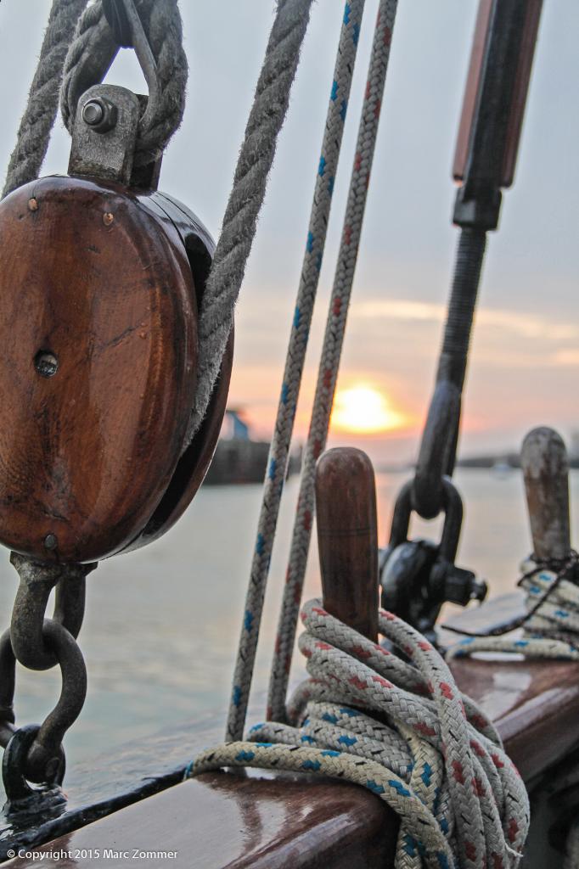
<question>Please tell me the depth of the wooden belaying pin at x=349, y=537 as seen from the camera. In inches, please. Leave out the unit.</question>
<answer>37.2</answer>
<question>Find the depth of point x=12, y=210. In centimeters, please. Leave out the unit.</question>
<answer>85.4</answer>
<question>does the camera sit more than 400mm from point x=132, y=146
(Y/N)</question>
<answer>Y</answer>
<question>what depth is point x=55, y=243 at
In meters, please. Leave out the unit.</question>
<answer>0.838</answer>
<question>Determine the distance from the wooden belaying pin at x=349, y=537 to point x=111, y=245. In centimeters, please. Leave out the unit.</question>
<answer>24.6</answer>
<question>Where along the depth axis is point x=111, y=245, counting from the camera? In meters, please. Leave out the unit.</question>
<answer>0.829</answer>
